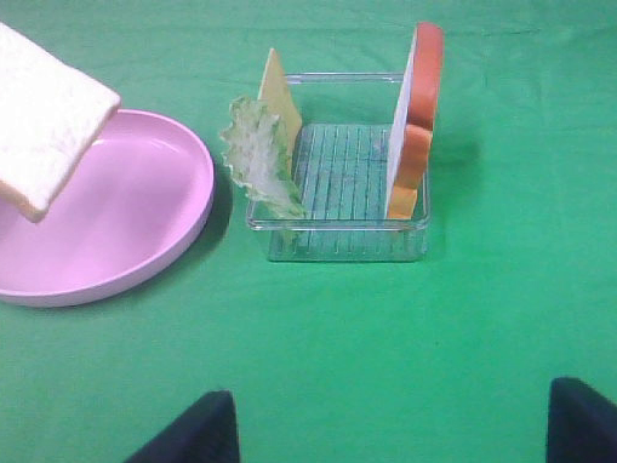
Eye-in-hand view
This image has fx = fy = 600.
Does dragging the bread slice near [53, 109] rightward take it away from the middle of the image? No
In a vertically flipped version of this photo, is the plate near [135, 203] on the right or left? Left
